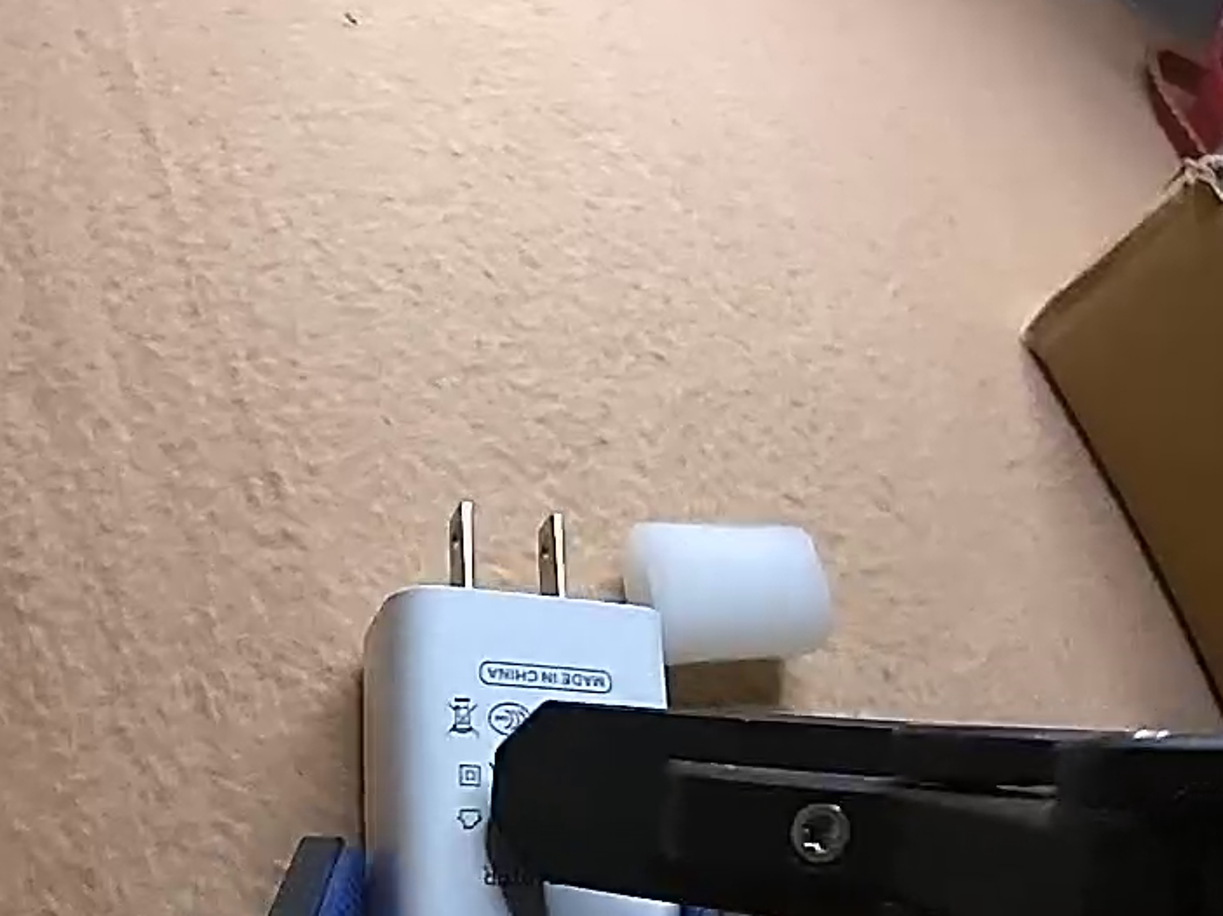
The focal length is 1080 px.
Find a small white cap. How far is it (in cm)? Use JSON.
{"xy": [734, 591], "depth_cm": 15.6}
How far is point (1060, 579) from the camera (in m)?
0.205
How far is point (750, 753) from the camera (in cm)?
9.8
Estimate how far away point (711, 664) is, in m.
0.163
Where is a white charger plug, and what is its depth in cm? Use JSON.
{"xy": [462, 662], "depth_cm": 12.4}
